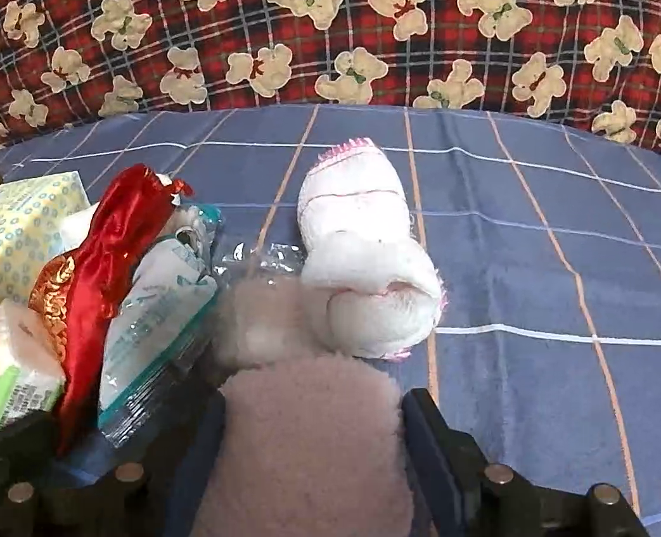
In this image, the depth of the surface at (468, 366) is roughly 151 millimetres.
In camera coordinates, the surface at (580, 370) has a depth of 146 millimetres.
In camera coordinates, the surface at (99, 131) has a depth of 378 millimetres.
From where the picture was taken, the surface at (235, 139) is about 327 millimetres away.
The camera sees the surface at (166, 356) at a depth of 121 millimetres.
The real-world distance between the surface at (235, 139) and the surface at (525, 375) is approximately 292 millimetres.
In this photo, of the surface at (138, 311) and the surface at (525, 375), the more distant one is the surface at (525, 375).
